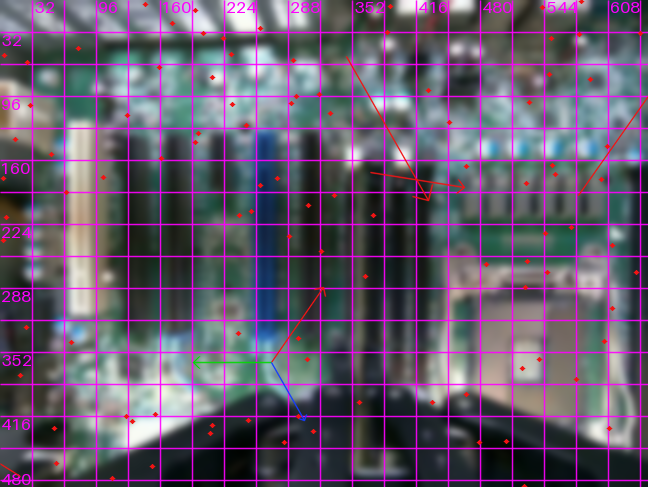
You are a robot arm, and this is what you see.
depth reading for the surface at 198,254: 18.6 centimeters
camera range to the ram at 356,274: 17.7 centimeters
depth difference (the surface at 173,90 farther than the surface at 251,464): 8.8 centimeters
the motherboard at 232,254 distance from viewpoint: 18.5 centimeters
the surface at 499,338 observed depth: 17.5 centimeters
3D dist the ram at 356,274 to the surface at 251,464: 9.6 centimeters
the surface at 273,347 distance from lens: 17.3 centimeters
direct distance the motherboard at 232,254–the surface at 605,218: 16.8 centimeters
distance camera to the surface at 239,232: 18.5 centimeters
